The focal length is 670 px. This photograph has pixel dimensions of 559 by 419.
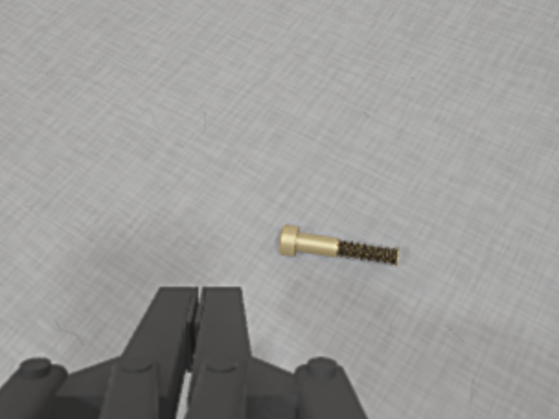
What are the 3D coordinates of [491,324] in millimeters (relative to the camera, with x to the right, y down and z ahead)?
(58, 31, 192)

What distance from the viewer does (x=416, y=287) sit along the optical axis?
198 mm

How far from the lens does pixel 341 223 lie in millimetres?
210

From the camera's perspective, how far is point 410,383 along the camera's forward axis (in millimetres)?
185

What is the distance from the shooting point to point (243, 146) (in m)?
0.228

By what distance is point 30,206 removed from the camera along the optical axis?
220 mm

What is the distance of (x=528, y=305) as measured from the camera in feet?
0.636

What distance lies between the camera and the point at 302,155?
0.736ft

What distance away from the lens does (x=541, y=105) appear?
23.0 centimetres

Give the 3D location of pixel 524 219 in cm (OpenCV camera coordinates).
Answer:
(7.4, 0.3, 20.8)

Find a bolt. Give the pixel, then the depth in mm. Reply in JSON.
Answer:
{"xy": [331, 247], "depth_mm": 198}
